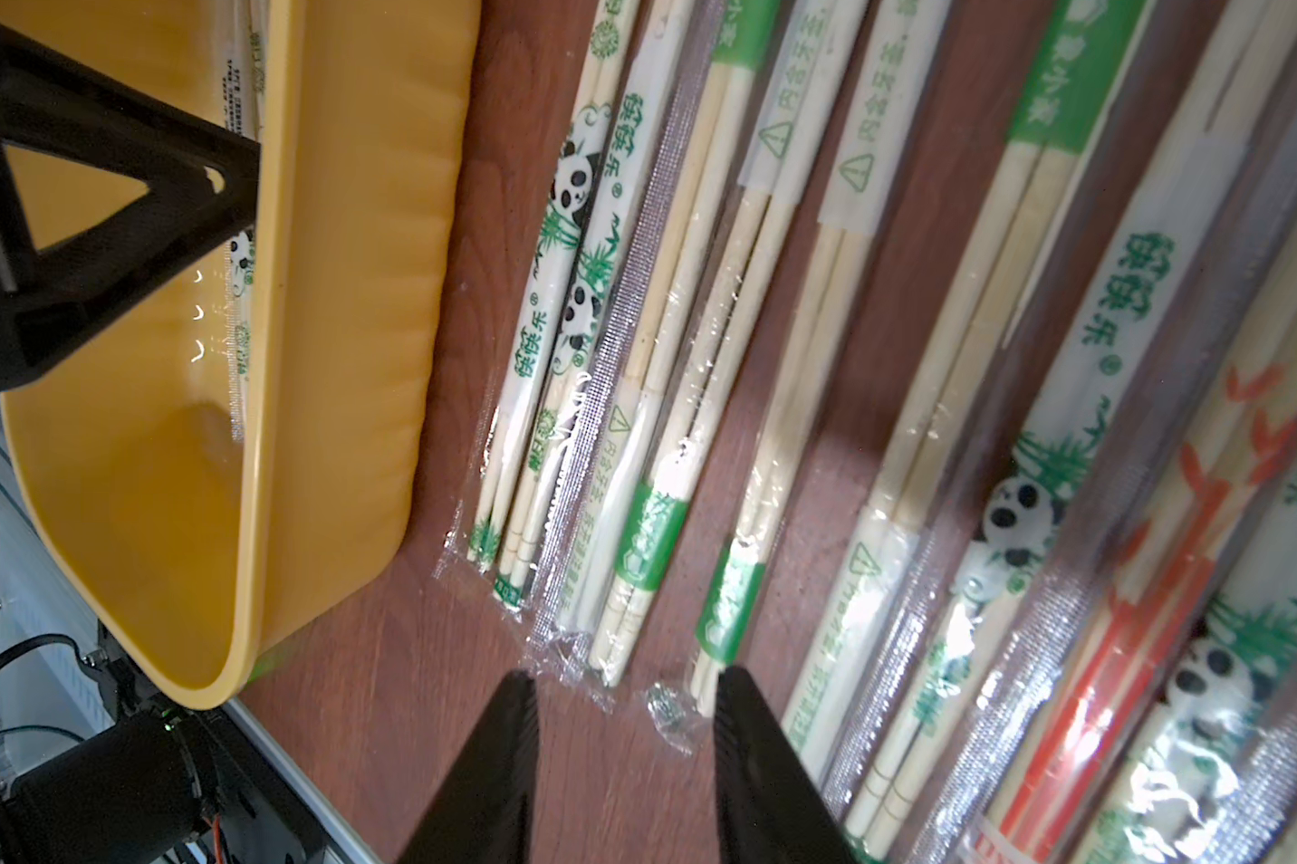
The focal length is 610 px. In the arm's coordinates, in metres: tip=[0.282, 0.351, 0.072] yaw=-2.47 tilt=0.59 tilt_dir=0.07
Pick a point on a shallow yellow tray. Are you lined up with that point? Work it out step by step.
Shallow yellow tray: at (210, 538)
Spot straight below the gripper: (757, 570)
Gap right in the image ≈ -0.202 m
Gap up in the image ≈ -0.029 m (measured in the arm's xy plane; from this camera angle, the point appears above the landing spot)
Image right, in the arm's axes = (cos(yaw), sin(yaw)) = (cos(-2.47), sin(-2.47)) = (-0.783, -0.622)
Image up, in the arm's axes = (-sin(yaw), cos(yaw)) = (0.622, -0.783)
Move = gap right * image right + gap up * image up = -0.202 * (-0.783, -0.622) + (-0.029) * (0.622, -0.783) = (0.140, 0.148) m
New position = tip + move = (0.282, 0.351) + (0.140, 0.148) = (0.422, 0.499) m
Distance to move = sqrt(0.140^2 + 0.148^2) = 0.204 m
Lined up (within 0.02 m)? 0.204 >= 0.02, so no
